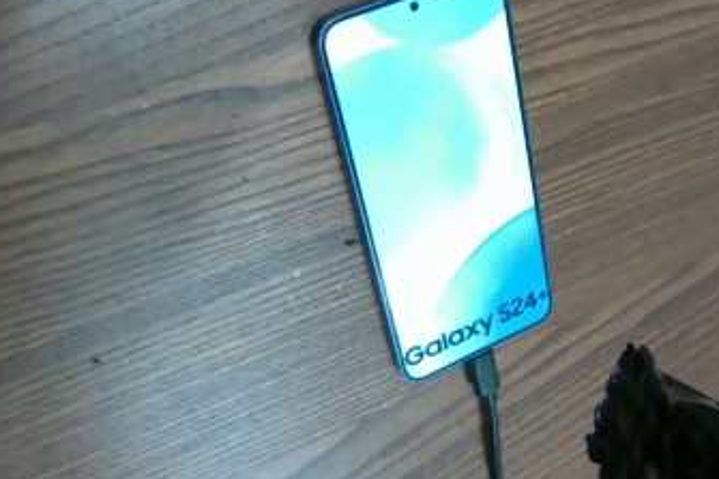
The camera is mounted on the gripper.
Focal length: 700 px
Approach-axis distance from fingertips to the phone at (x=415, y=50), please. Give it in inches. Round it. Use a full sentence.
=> Depth-wise, along the approach, the phone at (x=415, y=50) lies in front of the fingers by 7in.
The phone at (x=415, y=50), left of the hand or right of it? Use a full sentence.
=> In this image, the phone at (x=415, y=50) sits on the gripper's right.
